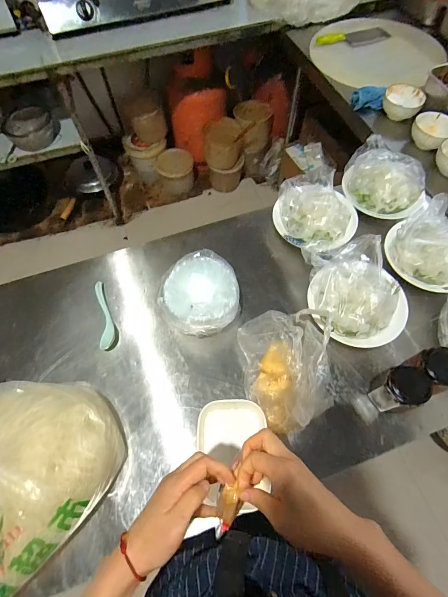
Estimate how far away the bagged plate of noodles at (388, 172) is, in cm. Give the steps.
Endpoints: (349, 160), (419, 206)
True size ≈ 19.9 cm
Size in the image = √((419 − 349)² + (206 − 160)²) = 84 px
Focal length ≈ 320 px
Distance from the camera = focal length × true size / size in the image = 320 × 19.9 / 84 = 75.8 cm
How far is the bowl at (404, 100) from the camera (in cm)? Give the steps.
Endpoints: (382, 101), (425, 101)
True size ≈ 13.1 cm
Size in the image = 425 − 382 = 43 px
Distance from the camera = focal length × true size / size in the image = 320 × 13.1 / 43 = 97.5 cm
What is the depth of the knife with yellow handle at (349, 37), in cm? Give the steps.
Endpoints: (315, 42), (389, 33)
True size ≈ 27.8 cm
Size in the image = √((389 − 315)² + (42 − 33)²) = 75 px
Distance from the camera = focal length × true size / size in the image = 320 × 27.8 / 75 = 118.6 cm
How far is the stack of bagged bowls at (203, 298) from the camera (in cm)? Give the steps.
Endpoints: (199, 250), (198, 337)
True size ≈ 18.0 cm
Size in the image = √((199 − 198)² + (337 − 250)²) = 87 px
Distance from the camera = focal length × true size / size in the image = 320 × 18.0 / 87 = 66.2 cm
